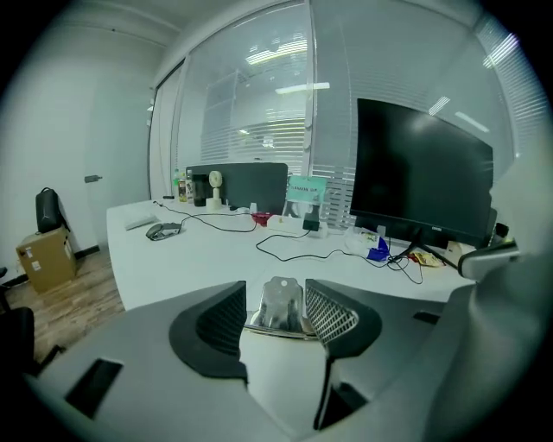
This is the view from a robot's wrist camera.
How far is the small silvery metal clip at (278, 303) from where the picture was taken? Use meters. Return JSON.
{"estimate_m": 0.124}
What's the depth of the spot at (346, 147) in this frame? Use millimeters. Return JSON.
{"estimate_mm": 453}
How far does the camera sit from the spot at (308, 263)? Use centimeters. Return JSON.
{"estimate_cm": 28.8}
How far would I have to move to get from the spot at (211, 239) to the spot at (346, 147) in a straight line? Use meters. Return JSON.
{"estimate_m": 0.602}
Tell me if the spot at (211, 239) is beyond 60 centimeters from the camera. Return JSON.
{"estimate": false}
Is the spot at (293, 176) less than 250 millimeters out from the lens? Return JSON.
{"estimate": false}
